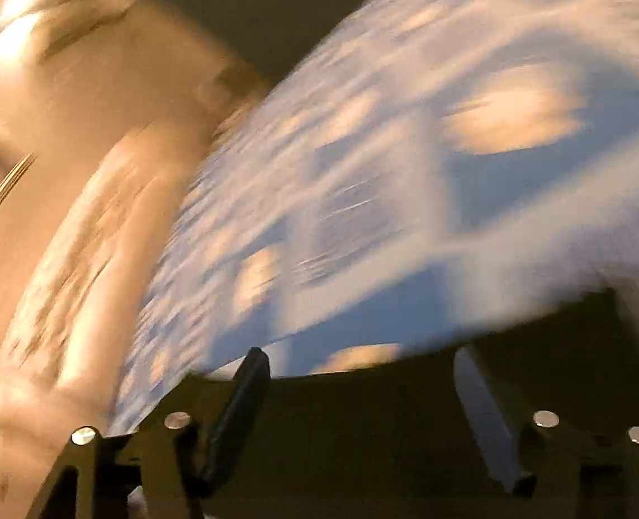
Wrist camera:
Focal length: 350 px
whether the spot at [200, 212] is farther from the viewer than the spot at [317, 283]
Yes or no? Yes.
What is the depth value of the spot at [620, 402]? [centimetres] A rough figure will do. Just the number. 10
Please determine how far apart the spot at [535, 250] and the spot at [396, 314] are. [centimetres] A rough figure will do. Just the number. 11
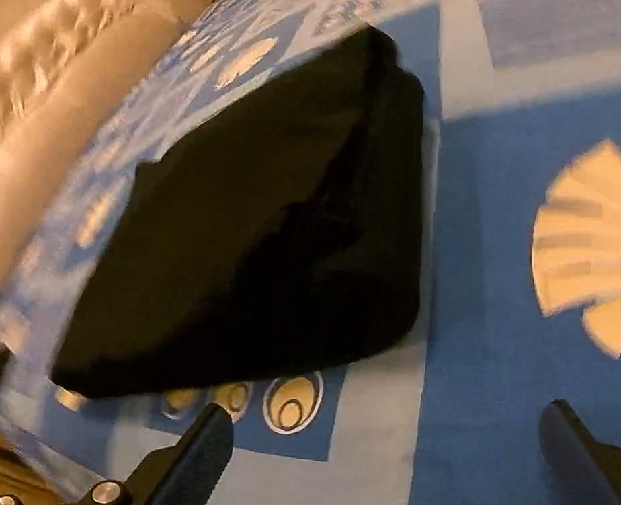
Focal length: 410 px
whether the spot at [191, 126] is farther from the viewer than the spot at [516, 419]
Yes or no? Yes.
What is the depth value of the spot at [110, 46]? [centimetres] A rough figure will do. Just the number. 126
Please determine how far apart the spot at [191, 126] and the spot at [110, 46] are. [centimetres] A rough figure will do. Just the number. 106
